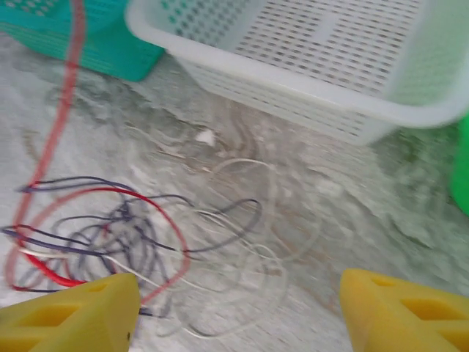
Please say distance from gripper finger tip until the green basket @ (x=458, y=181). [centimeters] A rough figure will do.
22 centimeters
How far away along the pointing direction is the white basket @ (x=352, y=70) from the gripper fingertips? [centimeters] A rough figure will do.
26 centimeters
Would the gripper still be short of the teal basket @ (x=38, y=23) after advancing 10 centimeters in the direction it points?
yes
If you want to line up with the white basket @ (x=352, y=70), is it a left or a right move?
right
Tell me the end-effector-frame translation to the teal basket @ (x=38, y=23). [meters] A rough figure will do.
left: 0.17 meters, then up: 0.09 meters, then forward: 0.21 meters
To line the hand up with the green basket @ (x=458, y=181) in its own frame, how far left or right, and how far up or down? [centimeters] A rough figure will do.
right: 17 centimeters, then down: 3 centimeters
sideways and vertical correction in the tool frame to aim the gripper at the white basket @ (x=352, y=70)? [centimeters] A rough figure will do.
right: 13 centimeters, then up: 4 centimeters
